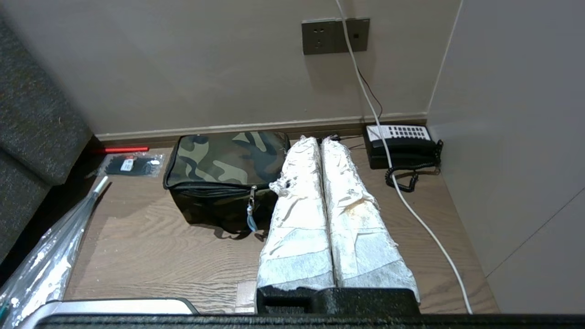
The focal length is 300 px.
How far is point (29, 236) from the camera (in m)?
0.857
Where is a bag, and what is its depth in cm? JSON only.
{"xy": [224, 166], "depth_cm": 75.0}
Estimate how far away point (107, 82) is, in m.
0.875
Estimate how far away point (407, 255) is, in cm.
73.8
